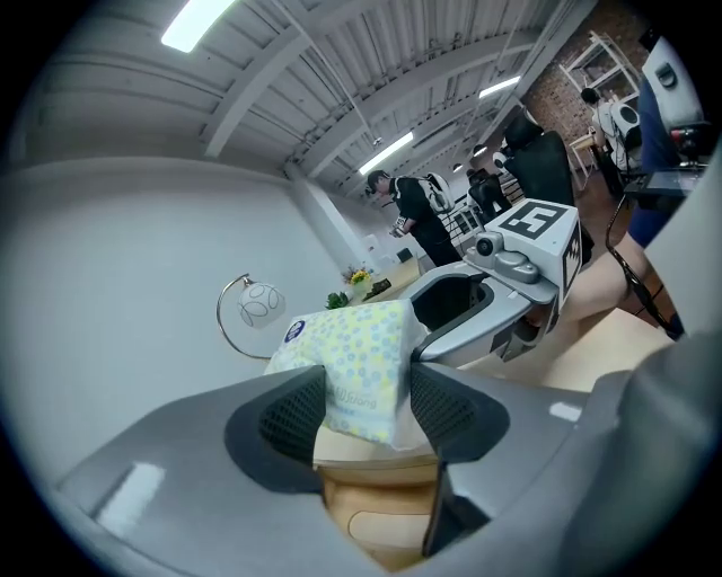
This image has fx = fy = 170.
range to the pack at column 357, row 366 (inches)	4
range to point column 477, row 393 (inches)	2
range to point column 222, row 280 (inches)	39
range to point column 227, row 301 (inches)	38
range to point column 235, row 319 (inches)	37
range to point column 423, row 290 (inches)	7
